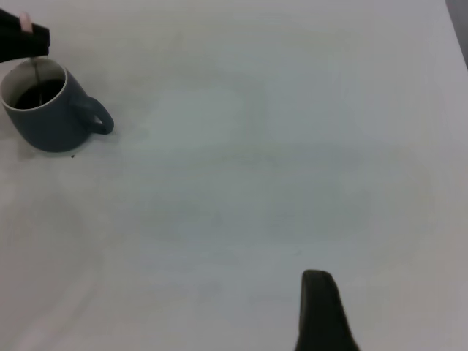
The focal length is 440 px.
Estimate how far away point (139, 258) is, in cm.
49.0
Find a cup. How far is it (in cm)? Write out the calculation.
Pixel: (57, 126)
Edge pixels: (24, 138), (78, 83)
Size in pixels = sqrt((78 - 24)^2 + (138 - 83)^2) = 77 px
Actual size ≈ 9.2 cm
Distance = focal length * actual size / size in pixels = 440 * 9.2 / 77 = 52.6 cm
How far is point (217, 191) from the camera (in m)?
0.526
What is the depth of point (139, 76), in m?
0.616
